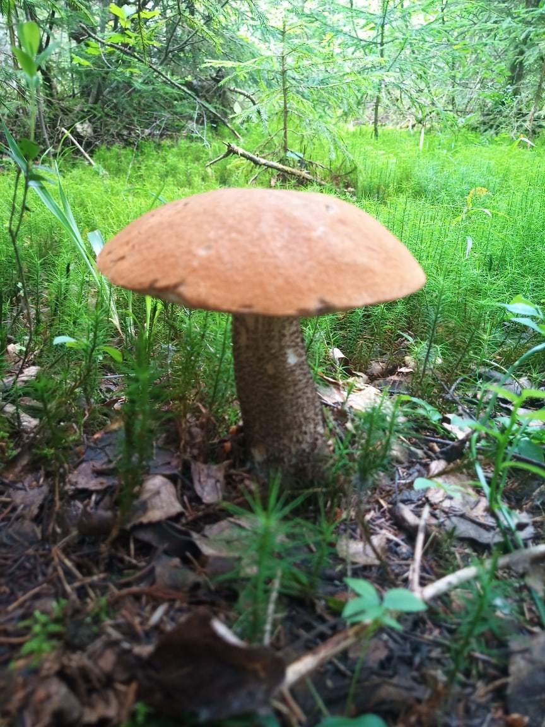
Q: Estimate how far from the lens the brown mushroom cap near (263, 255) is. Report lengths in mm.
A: approximately 218 millimetres
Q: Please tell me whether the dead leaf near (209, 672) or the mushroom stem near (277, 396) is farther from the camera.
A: the mushroom stem
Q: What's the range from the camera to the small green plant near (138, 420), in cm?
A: approximately 26.8 centimetres
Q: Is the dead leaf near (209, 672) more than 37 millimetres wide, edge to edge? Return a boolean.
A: true
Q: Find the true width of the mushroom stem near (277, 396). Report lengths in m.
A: approximately 0.038 metres
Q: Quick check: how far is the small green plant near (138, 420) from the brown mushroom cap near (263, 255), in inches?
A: approximately 4.0 inches
